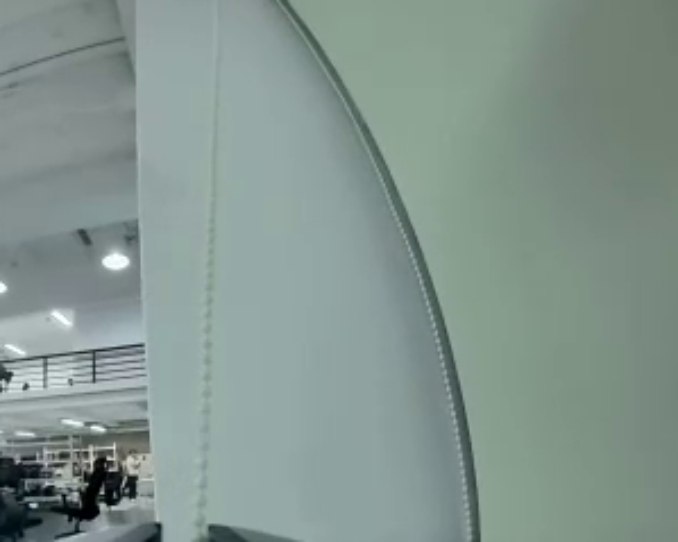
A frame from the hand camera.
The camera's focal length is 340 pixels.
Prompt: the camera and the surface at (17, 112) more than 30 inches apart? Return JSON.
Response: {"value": true}

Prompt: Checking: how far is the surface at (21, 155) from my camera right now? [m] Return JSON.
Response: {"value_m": 1.177}

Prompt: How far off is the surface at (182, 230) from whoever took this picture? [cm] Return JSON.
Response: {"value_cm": 25.7}

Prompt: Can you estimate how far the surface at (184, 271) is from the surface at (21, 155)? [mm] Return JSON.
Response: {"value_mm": 1712}

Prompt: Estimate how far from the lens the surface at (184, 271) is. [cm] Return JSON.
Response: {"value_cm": 24.0}

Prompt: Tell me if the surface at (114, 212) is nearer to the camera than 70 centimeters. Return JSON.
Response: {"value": false}

